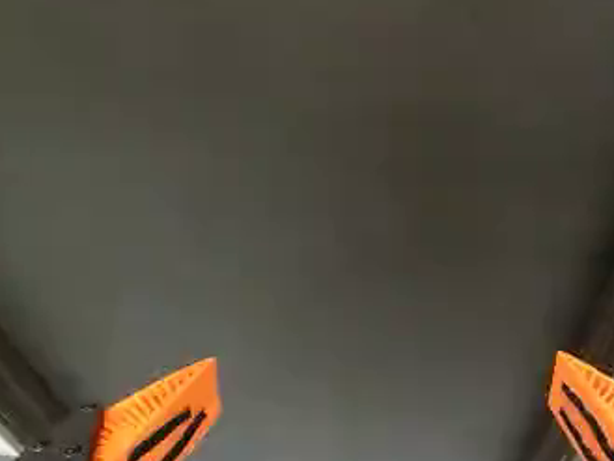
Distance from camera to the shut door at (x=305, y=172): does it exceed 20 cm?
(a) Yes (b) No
(a)
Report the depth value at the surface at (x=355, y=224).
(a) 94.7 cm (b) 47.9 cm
(b)
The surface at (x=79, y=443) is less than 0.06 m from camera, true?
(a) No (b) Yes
(a)
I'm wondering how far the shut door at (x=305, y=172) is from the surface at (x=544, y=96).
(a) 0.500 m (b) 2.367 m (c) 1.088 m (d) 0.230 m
(d)
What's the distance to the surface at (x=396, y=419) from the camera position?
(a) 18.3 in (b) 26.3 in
(b)
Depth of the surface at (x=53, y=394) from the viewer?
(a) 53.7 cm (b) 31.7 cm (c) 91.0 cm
(c)
